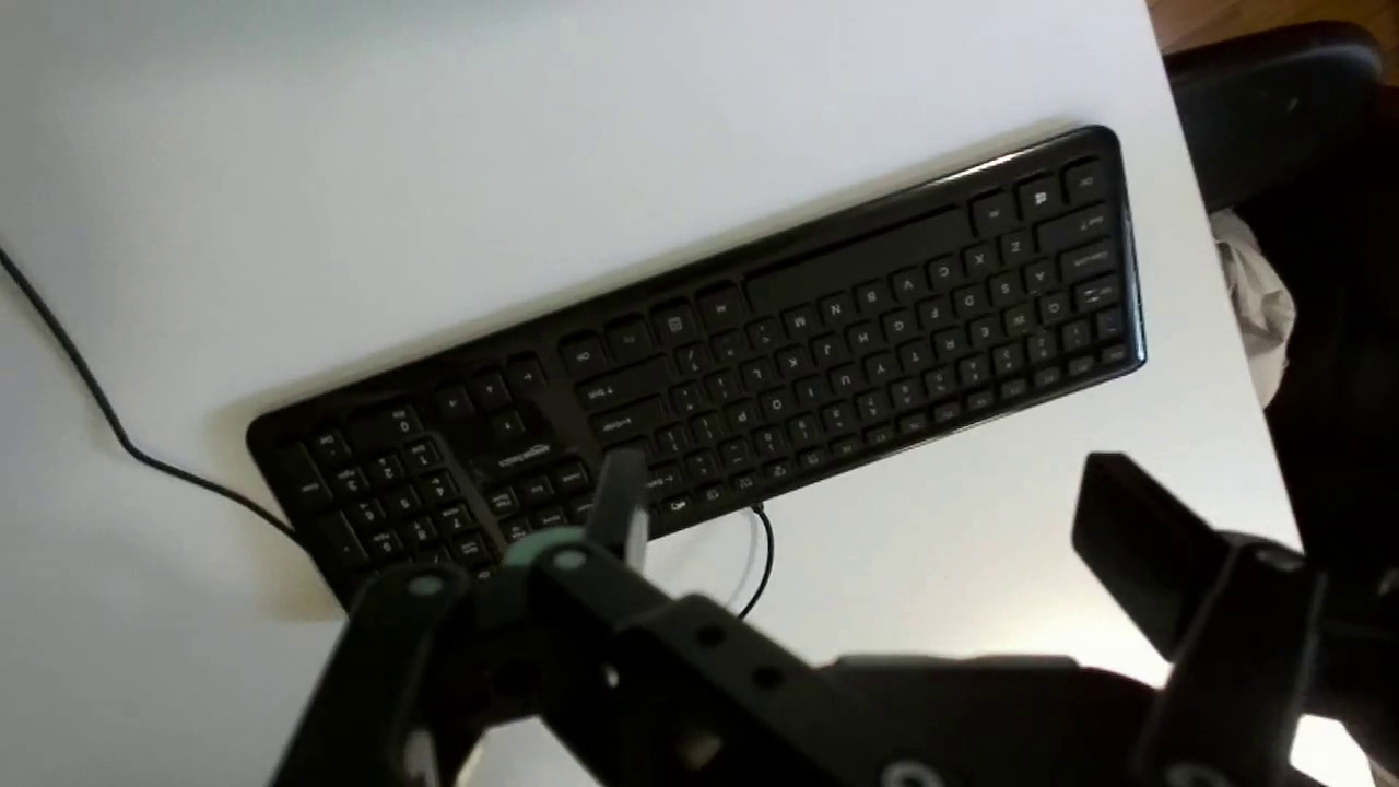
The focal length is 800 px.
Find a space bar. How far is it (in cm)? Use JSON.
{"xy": [813, 277], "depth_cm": 39.4}
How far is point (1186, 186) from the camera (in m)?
0.412
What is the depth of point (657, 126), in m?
0.366
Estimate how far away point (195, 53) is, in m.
0.330
